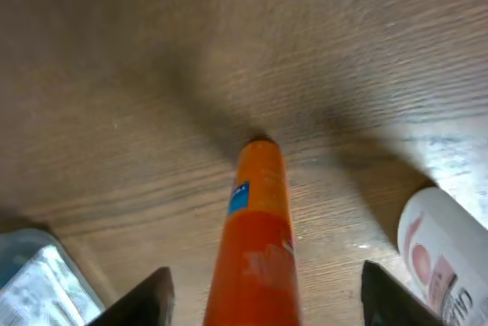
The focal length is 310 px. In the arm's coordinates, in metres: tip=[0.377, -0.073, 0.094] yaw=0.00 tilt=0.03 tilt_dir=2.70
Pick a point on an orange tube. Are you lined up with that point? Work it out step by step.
Orange tube: at (254, 227)
Going straight down, the gripper lands at: (260, 161)
Offset right in the picture ≈ -0.001 m
Offset up in the picture ≈ 0.009 m (as if seen from straight overhead; perspective puts the point's pixel below the landing spot)
Picture right, in the arm's axes = (cos(yaw), sin(yaw)) = (cos(0.00), sin(0.00)) = (1.000, 0.000)
Picture up, in the arm's axes = (-sin(yaw), cos(yaw)) = (0.000, 1.000)
Move = offset right × picture right + offset up × picture up = -0.001 × (1.000, 0.000) + 0.009 × (0.000, 1.000) = (-0.001, 0.009) m
Goal = tip + move = (0.377, -0.073) + (-0.001, 0.009) = (0.376, -0.064) m
Distance to move = √((-0.001)² + 0.009²) = 0.009 m
Lined up (within 0.02 m)? 0.009 < 0.02, so yes
